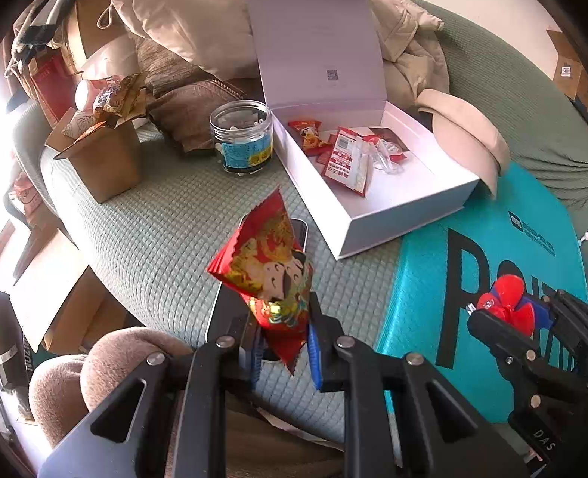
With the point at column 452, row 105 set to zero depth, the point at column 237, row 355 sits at -15.9 cm.
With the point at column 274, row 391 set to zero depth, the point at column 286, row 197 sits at 10.6 cm.
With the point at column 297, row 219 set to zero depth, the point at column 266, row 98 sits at 3.9 cm.
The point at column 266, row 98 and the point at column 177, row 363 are 31.9 cm apart.
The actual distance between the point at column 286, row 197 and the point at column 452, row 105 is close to 28.5 cm.
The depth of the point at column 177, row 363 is 6.8 cm.
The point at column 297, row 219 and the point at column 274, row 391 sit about 16.6 cm from each other.
